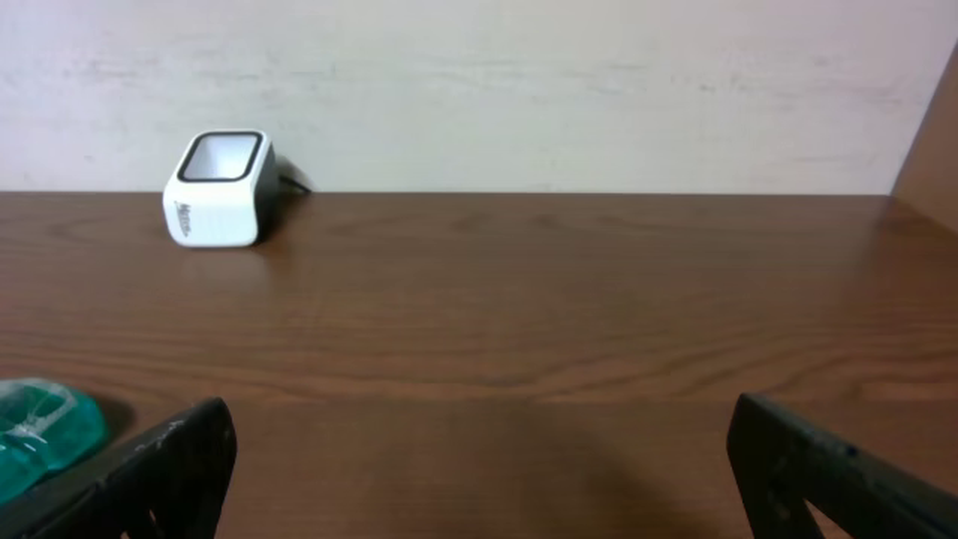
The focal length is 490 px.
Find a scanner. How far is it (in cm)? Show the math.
Location: (219, 190)
Opposite edges: (165, 188), (279, 188)
Apparent span = 279 - 165 = 114 px
Physical span: about 11.0 cm
Distance from the camera = focal length * physical span / apparent span = 490 * 11.0 / 114 = 47.3 cm
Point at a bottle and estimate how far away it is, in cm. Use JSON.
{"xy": [45, 436], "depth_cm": 25.0}
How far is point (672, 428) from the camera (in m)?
0.298
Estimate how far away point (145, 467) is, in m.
0.070
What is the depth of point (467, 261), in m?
0.467
